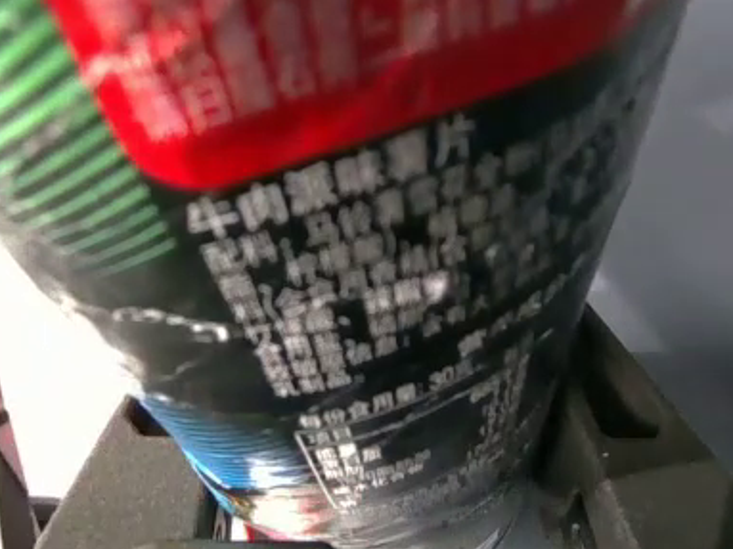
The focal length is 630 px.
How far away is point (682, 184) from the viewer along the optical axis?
224 millimetres

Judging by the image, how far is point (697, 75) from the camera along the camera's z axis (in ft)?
0.816

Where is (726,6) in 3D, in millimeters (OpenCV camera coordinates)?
(149, -112, 265)

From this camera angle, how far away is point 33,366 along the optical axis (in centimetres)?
40.7

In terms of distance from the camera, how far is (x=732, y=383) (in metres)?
0.184

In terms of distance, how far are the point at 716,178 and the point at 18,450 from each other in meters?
0.397

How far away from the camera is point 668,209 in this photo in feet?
0.722

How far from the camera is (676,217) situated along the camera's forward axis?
0.218 metres

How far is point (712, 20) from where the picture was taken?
26.3cm

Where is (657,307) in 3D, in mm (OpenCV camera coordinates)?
(91, 10, 202)

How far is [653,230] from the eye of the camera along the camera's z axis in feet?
0.713

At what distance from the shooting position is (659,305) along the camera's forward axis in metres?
0.202

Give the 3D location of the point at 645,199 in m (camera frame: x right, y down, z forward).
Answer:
(0.098, -0.026, 0.224)
